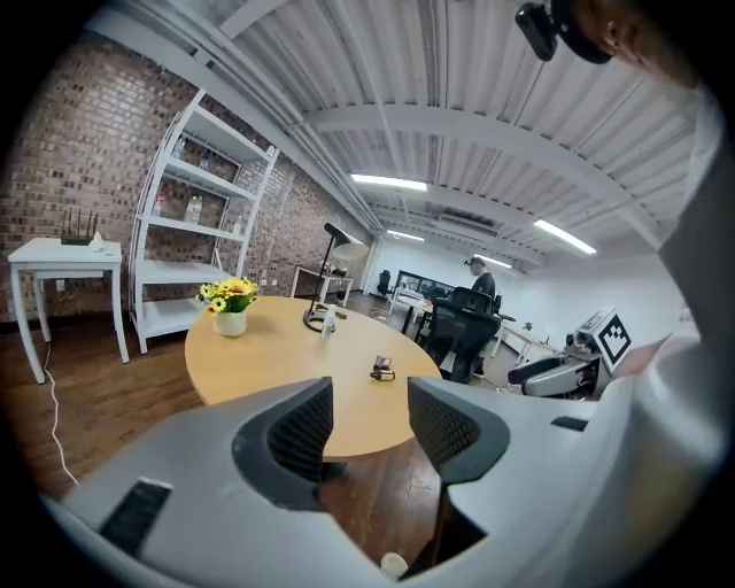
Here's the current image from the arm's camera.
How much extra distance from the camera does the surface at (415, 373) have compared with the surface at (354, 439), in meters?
0.33 metres
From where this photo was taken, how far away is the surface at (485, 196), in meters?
2.71 metres
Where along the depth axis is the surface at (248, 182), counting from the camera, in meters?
1.79 metres
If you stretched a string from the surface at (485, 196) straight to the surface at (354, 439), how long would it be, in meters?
3.86 metres
